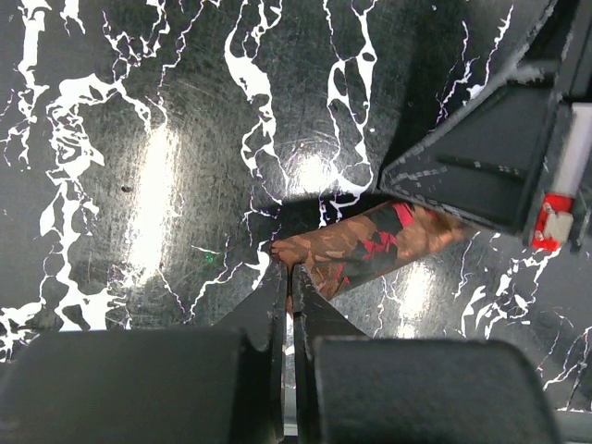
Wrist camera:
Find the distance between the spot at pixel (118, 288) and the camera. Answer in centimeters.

19.7 cm.

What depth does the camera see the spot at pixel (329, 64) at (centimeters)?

18.8 cm.

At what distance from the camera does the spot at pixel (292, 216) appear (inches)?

8.0 in.

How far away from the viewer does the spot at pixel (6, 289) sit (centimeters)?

18.8 cm.

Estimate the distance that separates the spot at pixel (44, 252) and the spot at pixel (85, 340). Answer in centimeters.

19.0 cm.

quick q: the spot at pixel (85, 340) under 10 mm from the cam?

No.

